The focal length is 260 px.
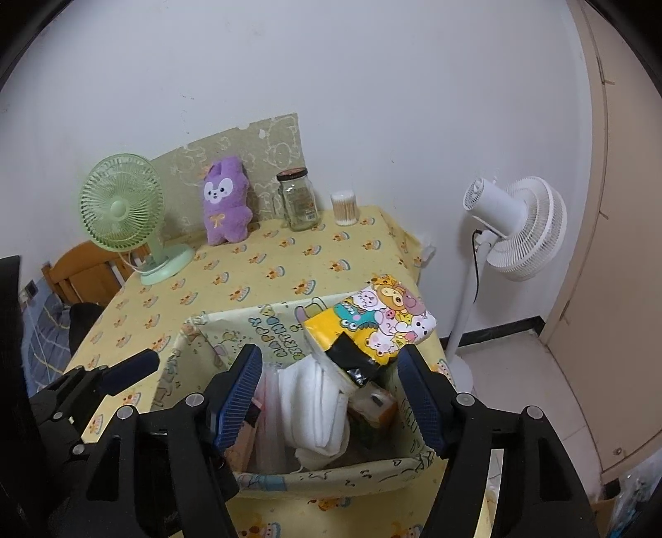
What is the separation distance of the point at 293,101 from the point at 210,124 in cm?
22.8

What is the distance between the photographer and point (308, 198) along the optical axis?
1.818 ft

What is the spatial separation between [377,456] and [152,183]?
579 millimetres

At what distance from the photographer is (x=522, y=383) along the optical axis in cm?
85.3

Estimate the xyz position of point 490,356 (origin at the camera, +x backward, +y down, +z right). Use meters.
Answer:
(-1.018, 0.351, 0.778)

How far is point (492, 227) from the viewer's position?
52.2 cm

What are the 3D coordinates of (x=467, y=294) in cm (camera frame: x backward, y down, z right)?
(-67.7, 3.0, 41.0)

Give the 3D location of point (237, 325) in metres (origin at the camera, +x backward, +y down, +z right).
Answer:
(-0.228, 0.039, -0.087)

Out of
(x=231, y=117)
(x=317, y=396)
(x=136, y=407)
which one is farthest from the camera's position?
(x=231, y=117)

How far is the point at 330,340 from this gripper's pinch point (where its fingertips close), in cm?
1.2

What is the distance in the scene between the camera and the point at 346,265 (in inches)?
17.52

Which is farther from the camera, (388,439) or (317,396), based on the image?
(388,439)

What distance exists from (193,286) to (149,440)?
0.469 m

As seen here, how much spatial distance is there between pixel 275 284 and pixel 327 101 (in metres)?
0.463

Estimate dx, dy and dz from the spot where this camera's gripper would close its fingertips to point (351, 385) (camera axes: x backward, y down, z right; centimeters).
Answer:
(-0.5, 2.0, 1.2)

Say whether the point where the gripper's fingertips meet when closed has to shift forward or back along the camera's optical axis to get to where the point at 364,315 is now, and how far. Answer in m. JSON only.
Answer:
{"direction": "forward", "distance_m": 0.022}

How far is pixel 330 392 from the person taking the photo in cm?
14.6

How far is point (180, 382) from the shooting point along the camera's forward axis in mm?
184

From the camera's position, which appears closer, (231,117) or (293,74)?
(293,74)

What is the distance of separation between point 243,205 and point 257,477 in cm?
59.4

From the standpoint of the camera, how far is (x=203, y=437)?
62 millimetres

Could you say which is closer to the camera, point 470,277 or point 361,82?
point 361,82

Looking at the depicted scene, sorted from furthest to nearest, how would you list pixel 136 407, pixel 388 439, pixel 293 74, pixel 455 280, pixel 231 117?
1. pixel 455 280
2. pixel 231 117
3. pixel 293 74
4. pixel 136 407
5. pixel 388 439

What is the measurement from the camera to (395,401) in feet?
0.515

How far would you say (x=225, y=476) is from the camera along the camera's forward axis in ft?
0.214

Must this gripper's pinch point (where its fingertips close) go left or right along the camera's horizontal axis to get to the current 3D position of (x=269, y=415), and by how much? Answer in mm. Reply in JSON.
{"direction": "left", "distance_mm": 47}

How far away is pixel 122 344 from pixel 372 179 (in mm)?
694
